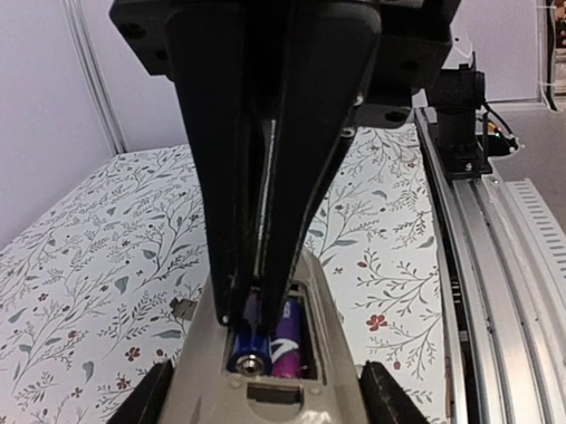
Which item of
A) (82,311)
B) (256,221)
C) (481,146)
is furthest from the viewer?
(481,146)

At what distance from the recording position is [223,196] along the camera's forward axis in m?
0.085

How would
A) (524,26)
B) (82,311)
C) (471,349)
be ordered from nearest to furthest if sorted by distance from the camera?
(471,349), (82,311), (524,26)

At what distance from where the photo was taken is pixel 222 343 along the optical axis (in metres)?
0.091

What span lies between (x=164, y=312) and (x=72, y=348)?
112mm

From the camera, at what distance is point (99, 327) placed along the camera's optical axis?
1.207 ft

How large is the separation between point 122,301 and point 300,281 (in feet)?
1.116

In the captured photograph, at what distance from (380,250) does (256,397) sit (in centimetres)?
33.3

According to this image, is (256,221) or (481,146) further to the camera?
(481,146)

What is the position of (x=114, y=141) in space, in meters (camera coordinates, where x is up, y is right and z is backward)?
(0.182, -0.440, -0.915)

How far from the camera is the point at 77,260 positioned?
49.4 centimetres

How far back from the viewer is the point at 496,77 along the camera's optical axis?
66.2cm

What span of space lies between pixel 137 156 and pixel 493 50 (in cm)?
81.2

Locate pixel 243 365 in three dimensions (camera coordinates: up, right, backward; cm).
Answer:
(-3.5, -0.9, -8.3)

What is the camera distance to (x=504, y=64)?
2.109 ft

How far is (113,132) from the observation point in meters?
0.906

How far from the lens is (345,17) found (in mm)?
77

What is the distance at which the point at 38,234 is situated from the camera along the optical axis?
591 millimetres

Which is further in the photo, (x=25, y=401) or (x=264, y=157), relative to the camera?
(x=25, y=401)

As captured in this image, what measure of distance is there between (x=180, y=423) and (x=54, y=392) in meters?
0.328

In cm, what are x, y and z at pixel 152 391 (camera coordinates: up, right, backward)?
(-4.2, -3.0, -7.8)

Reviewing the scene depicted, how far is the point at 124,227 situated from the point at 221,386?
0.531m

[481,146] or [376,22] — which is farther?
[481,146]
